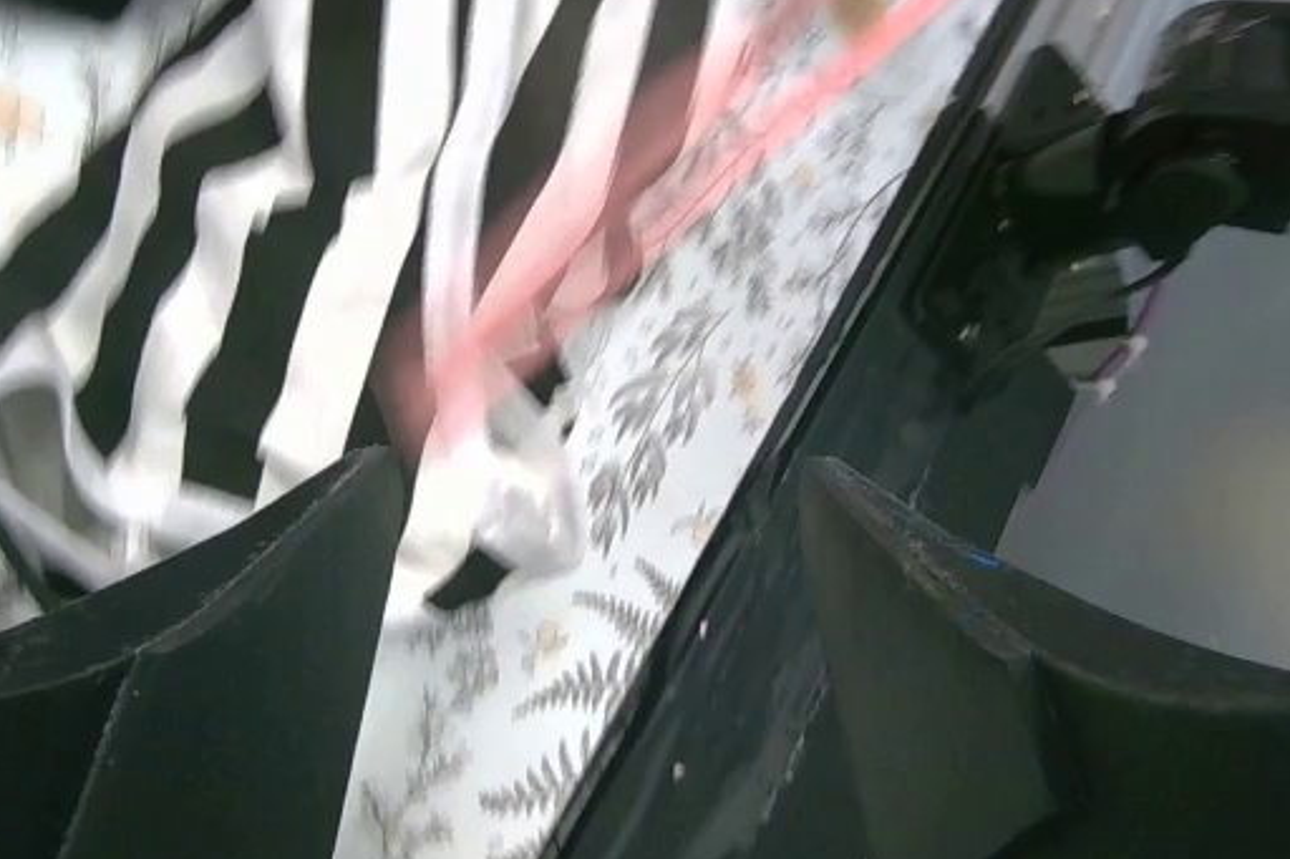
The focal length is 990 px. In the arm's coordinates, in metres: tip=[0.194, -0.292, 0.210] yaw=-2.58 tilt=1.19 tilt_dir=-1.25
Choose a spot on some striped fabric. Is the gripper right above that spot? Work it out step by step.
Striped fabric: at (464, 1)
Spot straight below the gripper: (300, 539)
Error right in the image ≈ 0.012 m
Error up in the image ≈ 0.140 m
Image right, in the arm's axes = (cos(yaw), sin(yaw)) = (cos(-2.58), sin(-2.58)) = (-0.846, -0.533)
Image up, in the arm's axes = (-sin(yaw), cos(yaw)) = (0.533, -0.846)
Move = error right · image right + error up · image up = 0.012 · (-0.846, -0.533) + 0.140 · (0.533, -0.846) = (0.064, -0.125) m
Target = tip + move = (0.194, -0.292) + (0.064, -0.125) = (0.258, -0.417) m
Length of the move = √(0.064² + (-0.125)²) = 0.140 m
Lined up (within 0.02 m)? 0.140 ≥ 0.02, so no
